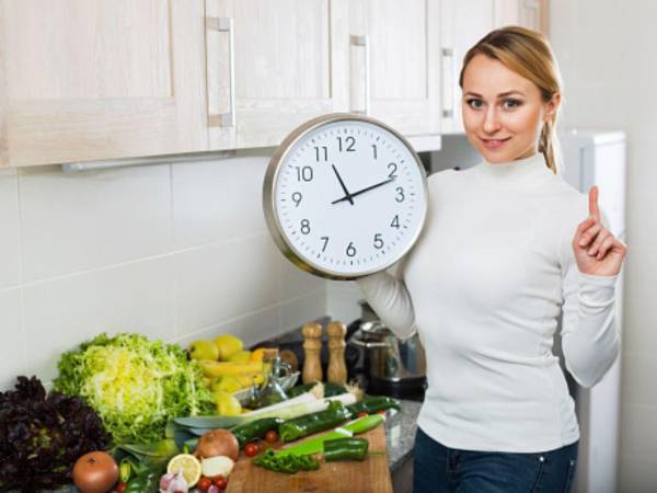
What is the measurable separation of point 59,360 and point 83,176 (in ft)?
1.29

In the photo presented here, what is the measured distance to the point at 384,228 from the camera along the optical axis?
5.41ft

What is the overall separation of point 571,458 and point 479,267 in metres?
0.38

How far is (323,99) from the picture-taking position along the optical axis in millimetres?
2189

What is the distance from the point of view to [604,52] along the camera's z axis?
360cm

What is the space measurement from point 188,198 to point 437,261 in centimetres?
100

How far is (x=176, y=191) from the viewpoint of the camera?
244 cm

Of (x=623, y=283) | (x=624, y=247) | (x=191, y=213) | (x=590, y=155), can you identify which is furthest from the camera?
(x=623, y=283)

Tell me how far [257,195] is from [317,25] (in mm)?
733

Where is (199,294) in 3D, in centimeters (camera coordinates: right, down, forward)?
(-33, 12, 255)

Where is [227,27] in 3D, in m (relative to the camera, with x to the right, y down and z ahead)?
(-0.19, -0.40, 1.83)

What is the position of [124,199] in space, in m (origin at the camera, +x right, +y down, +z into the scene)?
(-0.46, -0.11, 2.25)

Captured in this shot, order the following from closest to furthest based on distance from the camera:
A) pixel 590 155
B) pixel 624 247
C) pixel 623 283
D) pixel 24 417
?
1. pixel 624 247
2. pixel 24 417
3. pixel 590 155
4. pixel 623 283

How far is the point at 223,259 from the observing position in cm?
264

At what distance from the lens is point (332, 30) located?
220cm

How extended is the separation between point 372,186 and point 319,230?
123 mm

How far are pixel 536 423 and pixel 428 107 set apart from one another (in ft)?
4.00

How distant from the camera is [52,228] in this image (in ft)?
6.73

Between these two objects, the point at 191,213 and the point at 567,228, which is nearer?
the point at 567,228

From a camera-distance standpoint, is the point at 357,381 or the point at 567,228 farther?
the point at 357,381

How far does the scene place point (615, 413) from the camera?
11.5ft

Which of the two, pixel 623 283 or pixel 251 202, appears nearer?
pixel 251 202

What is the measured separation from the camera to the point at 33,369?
2.04 metres
